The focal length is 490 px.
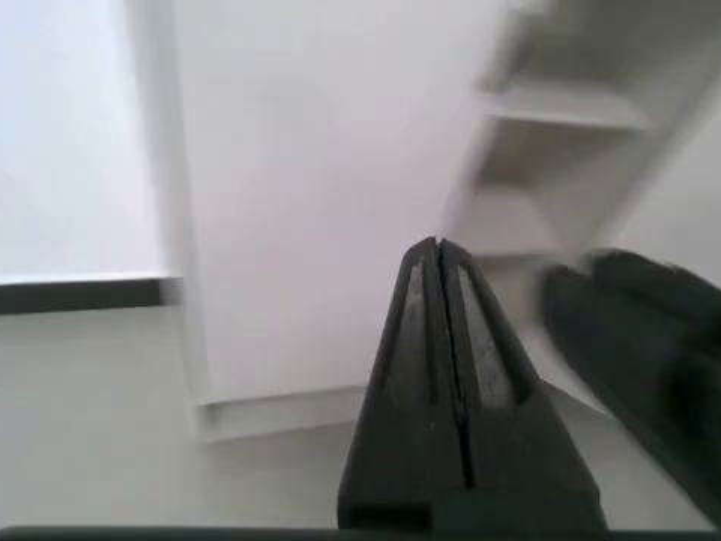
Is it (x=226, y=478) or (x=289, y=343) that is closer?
(x=289, y=343)

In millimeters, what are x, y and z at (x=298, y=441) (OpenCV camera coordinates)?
(-74, 204, 591)

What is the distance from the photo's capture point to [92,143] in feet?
1.694

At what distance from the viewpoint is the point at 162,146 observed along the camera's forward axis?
29.1cm

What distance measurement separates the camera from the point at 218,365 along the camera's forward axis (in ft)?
1.442

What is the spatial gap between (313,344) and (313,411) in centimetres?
12.9

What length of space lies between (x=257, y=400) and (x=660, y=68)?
489 mm

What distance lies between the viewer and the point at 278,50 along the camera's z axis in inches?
10.62

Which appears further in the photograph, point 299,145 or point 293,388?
point 293,388

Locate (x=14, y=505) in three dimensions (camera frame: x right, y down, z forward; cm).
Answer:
(-44.8, 30.6, 66.1)

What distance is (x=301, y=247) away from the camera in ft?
1.218

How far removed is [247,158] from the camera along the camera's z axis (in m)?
0.307

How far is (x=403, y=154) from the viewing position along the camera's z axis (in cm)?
34.2

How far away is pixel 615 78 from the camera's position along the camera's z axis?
44.3cm

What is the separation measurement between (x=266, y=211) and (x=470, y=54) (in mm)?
168

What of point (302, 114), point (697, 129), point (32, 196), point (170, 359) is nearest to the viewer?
point (302, 114)

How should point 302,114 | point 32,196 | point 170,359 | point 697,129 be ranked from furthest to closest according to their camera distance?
point 170,359 > point 32,196 > point 697,129 > point 302,114

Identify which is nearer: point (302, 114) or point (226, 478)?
point (302, 114)

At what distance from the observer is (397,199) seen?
369mm

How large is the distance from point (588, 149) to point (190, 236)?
39.4 centimetres

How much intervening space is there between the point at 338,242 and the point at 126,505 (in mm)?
542

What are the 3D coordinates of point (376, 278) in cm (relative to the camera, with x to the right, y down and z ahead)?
(1.4, 0.7, 42.3)

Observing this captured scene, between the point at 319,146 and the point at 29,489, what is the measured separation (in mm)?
660
